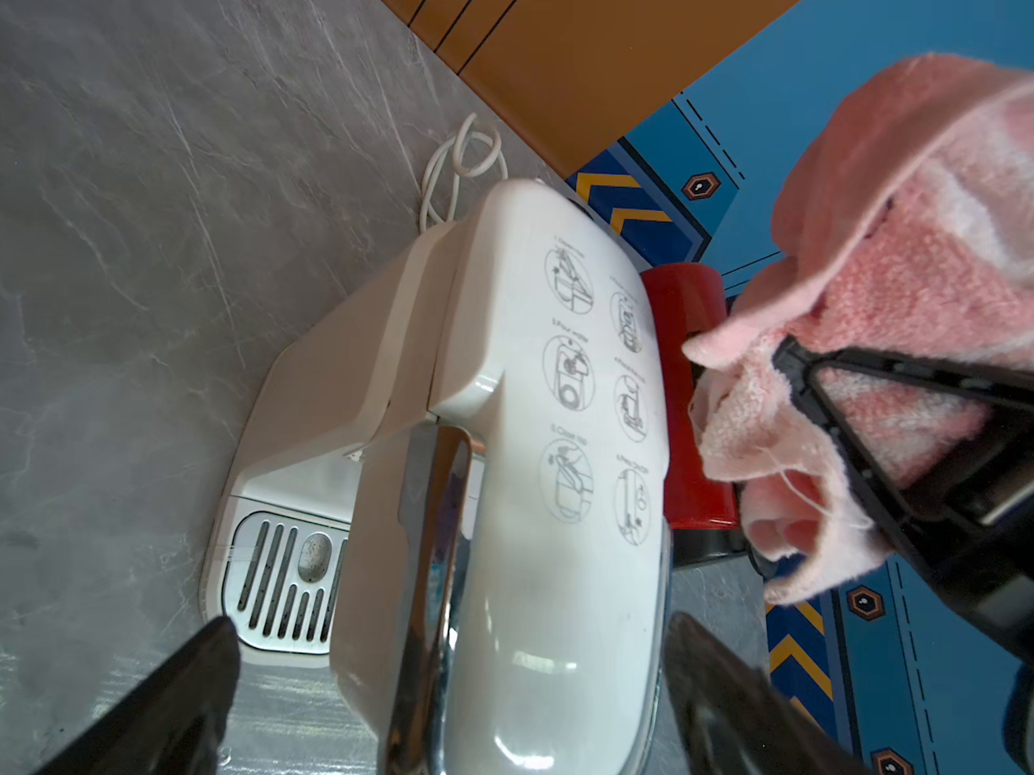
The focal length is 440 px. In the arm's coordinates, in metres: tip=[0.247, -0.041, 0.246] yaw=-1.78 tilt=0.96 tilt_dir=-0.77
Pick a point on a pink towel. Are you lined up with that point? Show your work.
Pink towel: pixel (922, 225)
Where the gripper would land if it went straight down: (427, 629)
Offset right in the image ≈ 0.108 m
Offset up in the image ≈ 0.098 m
Image right, in the arm's axes = (cos(yaw), sin(yaw)) = (cos(-1.78), sin(-1.78)) = (-0.208, -0.978)
Image up, in the arm's axes = (-sin(yaw), cos(yaw)) = (0.978, -0.208)
Move = offset right * image right + offset up * image up = 0.108 * (-0.208, -0.978) + 0.098 * (0.978, -0.208) = (0.073, -0.126) m
Goal = tip + move = (0.247, -0.041) + (0.073, -0.126) = (0.320, -0.167) m
Length of the move = sqrt(0.073^2 + (-0.126)^2) = 0.146 m
Lined up (within 0.02 m)? 0.146 >= 0.02, so no
